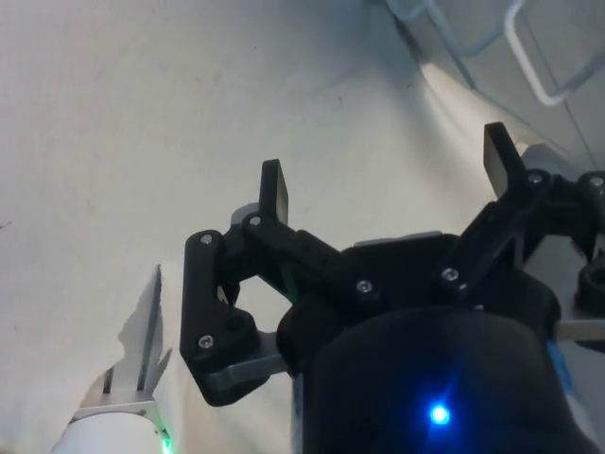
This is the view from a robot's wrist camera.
From the surface at column 191, row 200 to the surface at column 196, row 43 it is 6.3 inches.
Looking at the surface at column 23, row 232 and the surface at column 581, row 61, the one further back is the surface at column 23, row 232.
Of the surface at column 225, row 220 and the surface at column 451, row 52, the lower depth value goes to the surface at column 451, row 52.
